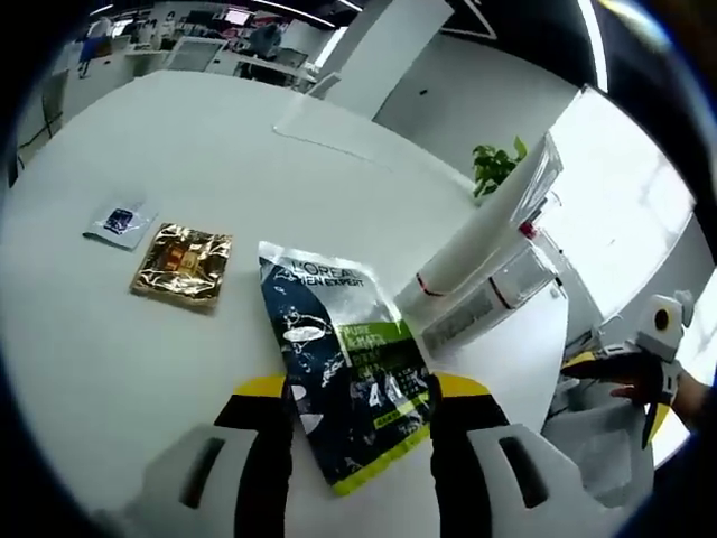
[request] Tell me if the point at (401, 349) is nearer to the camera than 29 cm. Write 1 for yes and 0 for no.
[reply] 1
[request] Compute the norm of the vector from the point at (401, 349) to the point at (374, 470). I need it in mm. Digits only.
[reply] 94
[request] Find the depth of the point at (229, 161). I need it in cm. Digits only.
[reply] 22.3
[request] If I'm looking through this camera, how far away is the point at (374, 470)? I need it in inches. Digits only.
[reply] 4.1
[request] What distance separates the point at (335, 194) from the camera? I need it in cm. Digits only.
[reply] 29.1
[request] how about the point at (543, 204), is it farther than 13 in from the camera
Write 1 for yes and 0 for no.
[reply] 0
